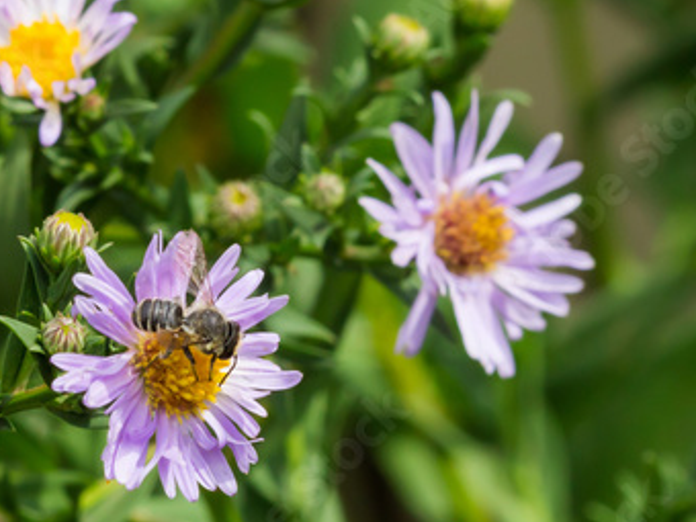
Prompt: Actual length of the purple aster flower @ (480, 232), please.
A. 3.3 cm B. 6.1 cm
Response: A

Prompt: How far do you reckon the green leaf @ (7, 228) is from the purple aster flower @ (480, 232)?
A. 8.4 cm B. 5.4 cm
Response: B

